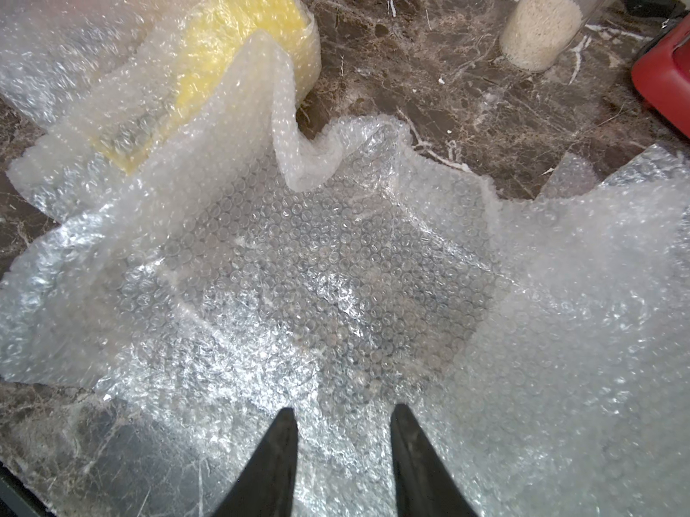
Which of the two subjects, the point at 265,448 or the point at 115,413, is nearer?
the point at 265,448

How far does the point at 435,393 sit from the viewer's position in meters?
0.226

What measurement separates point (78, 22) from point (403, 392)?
348mm

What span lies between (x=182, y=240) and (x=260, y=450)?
8.61 inches

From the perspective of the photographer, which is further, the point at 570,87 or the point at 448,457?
the point at 570,87

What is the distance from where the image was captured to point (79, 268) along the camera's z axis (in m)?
0.149

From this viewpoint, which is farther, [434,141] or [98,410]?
[434,141]

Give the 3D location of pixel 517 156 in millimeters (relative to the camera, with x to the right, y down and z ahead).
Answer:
(168, -93, 282)

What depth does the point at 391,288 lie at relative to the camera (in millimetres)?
246

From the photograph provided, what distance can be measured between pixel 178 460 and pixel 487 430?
22.9 centimetres

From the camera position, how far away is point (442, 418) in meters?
0.221

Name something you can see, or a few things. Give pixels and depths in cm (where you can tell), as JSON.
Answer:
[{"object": "flat bubble wrap sheet", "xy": [334, 268], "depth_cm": 24.8}, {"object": "bright yellow glass", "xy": [235, 44]}]

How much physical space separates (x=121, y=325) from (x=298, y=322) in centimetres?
14.1

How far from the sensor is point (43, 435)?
0.211 metres

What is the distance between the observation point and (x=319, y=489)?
0.209 metres

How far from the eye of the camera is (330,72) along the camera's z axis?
0.298 m

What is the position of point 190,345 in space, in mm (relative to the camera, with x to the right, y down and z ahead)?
(-122, 64, 229)

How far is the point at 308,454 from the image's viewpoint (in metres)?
0.214
